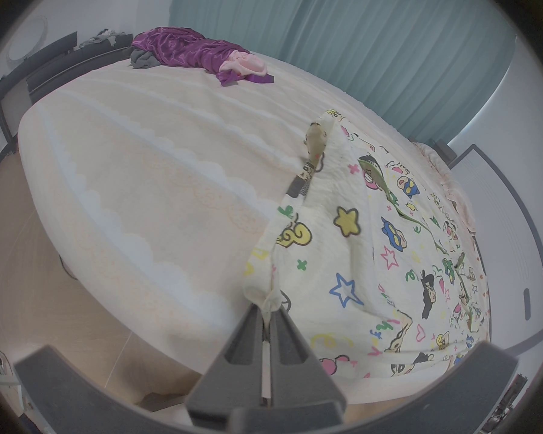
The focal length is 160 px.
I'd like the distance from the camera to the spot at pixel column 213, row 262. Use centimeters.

8

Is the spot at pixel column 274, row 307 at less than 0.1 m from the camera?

yes

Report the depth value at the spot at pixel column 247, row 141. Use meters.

0.15

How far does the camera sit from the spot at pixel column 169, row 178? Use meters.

0.10

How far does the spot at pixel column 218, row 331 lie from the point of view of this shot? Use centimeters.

7

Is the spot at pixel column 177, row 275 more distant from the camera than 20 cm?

no

